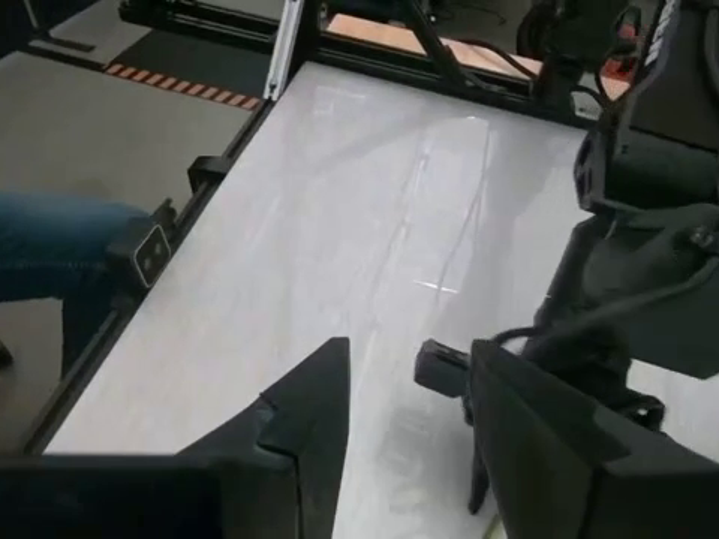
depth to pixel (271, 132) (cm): 58.6
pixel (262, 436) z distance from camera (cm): 6.2
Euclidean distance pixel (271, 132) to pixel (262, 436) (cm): 56.4
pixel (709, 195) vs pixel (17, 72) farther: pixel (17, 72)
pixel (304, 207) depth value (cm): 51.0
